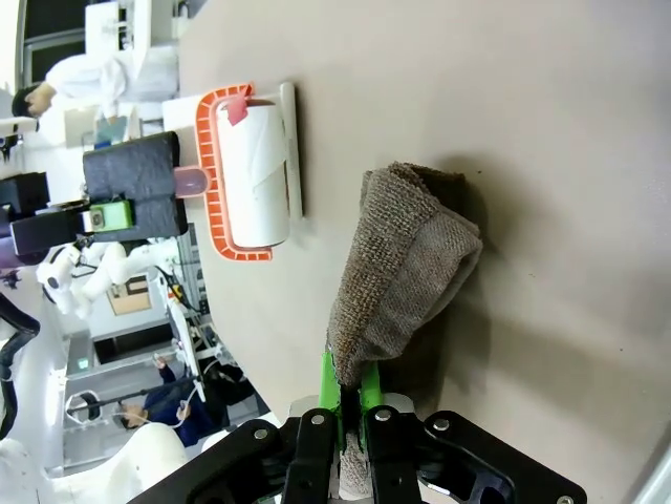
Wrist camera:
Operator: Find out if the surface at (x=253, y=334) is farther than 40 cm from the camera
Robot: Yep.
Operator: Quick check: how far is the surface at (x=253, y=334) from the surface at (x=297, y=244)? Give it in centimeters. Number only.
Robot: 23.4
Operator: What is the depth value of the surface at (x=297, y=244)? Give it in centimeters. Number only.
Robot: 32.6
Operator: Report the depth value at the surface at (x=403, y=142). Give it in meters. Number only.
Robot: 0.189
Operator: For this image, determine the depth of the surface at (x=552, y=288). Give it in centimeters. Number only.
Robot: 13.4
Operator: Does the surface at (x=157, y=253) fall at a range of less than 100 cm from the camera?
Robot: Nope.
